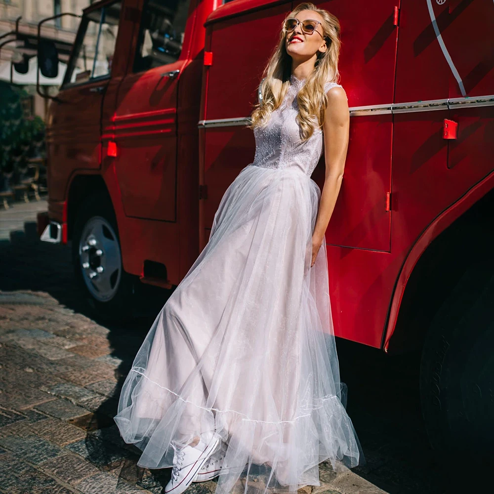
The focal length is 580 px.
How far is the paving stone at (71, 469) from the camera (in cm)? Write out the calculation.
Opposite edges: (40, 466), (96, 471)
Actual span ≈ 23.7 cm
Span in the image = √((96 - 40)² + (471 - 466)²) = 56 px
Depth = focal length · actual span / span in the image = 580 · 23.7 / 56 = 245.5 cm
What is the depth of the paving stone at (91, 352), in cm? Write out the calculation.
Opposite edges: (67, 349), (110, 352)
Actual span ≈ 28.7 cm
Span in the image = √((110 - 67)² + (352 - 349)²) = 43 px
Depth = focal length · actual span / span in the image = 580 · 28.7 / 43 = 387.1 cm
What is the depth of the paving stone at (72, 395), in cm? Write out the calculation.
Opposite edges: (47, 387), (97, 408)
Actual span ≈ 30.4 cm
Span in the image = √((97 - 47)² + (408 - 387)²) = 54 px
Depth = focal length · actual span / span in the image = 580 · 30.4 / 54 = 326.5 cm
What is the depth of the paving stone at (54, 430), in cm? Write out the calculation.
Opposite edges: (29, 427), (86, 433)
Actual span ≈ 27.2 cm
Span in the image = √((86 - 29)² + (433 - 427)²) = 57 px
Depth = focal length · actual span / span in the image = 580 · 27.2 / 57 = 276.8 cm
